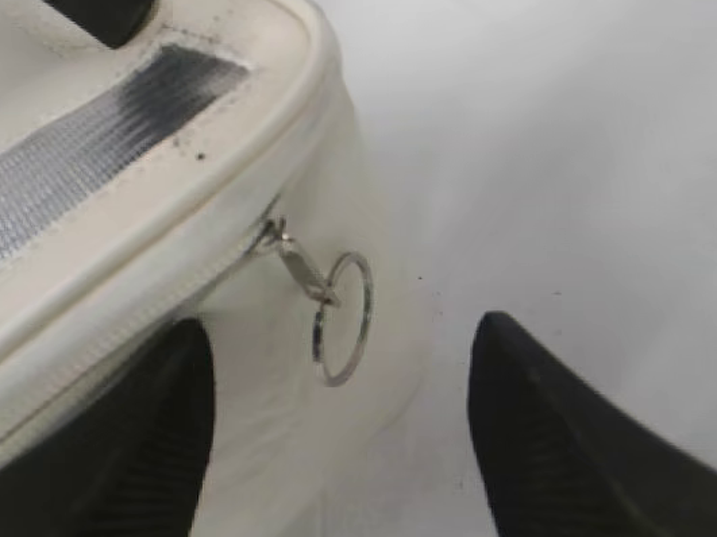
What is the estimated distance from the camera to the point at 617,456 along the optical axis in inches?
3.02

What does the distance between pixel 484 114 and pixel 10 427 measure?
233 millimetres

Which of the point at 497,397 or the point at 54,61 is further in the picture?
the point at 54,61

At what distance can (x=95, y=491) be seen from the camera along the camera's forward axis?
0.233ft

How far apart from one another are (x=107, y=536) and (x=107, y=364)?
0.04 metres

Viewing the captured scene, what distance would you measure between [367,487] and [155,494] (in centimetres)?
13.1

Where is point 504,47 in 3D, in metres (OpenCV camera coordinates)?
(0.067, -0.102, 0.302)

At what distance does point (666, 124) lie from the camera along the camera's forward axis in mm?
262

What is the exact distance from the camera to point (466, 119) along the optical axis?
0.29 m

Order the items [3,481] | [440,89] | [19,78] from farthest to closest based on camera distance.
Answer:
[440,89] → [19,78] → [3,481]

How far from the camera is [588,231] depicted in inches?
9.65

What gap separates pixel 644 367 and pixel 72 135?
182 mm

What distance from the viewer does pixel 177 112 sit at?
116mm

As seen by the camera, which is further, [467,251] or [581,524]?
[467,251]

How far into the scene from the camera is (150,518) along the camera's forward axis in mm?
89

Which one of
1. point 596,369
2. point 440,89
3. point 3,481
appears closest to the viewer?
point 3,481

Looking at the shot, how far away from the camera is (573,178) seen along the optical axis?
0.26 m

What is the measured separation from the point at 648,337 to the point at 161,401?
178 mm

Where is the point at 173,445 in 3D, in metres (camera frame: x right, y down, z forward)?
(-0.027, 0.026, 0.098)

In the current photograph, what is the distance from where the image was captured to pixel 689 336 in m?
0.22

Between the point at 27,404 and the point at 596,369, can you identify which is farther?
the point at 596,369

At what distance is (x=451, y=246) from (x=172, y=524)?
17.4cm

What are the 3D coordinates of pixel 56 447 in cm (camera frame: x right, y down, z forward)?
(-3.6, 2.1, 8.0)
